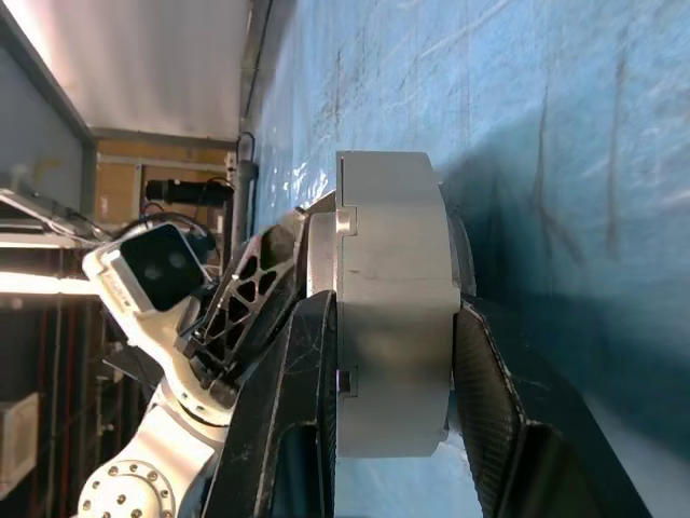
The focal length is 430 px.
The range from the camera to the spot at (486, 363) is 7.2 centimeters.
The spot at (592, 352) lies at roughly 9.1 centimeters from the camera.
Between the spot at (574, 359) and the spot at (84, 83), the distance is 122.1 centimeters.
As far as I can tell, the spot at (574, 359) is 9.5 centimeters from the camera.
The direct distance between the spot at (161, 229) and the spot at (515, 384) works out to 19.7 centimeters.
The spot at (84, 83) appears at a camera distance of 101.2 centimeters.
Between the spot at (161, 229) and the spot at (673, 432), the one more in the foreground is the spot at (673, 432).
